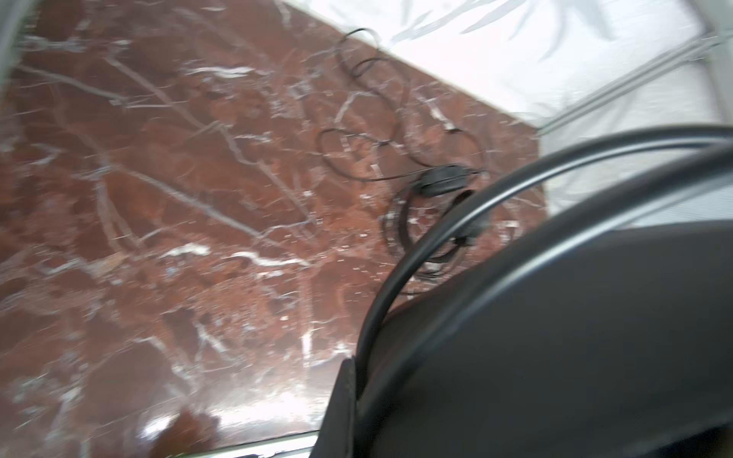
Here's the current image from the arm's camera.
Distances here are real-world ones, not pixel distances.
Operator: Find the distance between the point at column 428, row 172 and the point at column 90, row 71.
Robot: approximately 526 millimetres
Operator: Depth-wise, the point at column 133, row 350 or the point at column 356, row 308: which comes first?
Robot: the point at column 133, row 350
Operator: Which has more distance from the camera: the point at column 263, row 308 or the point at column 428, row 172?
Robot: the point at column 428, row 172
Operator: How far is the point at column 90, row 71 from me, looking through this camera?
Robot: approximately 346 millimetres
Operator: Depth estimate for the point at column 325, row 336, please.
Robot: approximately 417 millimetres
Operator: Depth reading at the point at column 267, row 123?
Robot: approximately 442 millimetres
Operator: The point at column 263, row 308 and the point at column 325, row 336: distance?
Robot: approximately 107 millimetres
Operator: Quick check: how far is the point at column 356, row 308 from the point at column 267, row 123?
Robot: approximately 338 millimetres
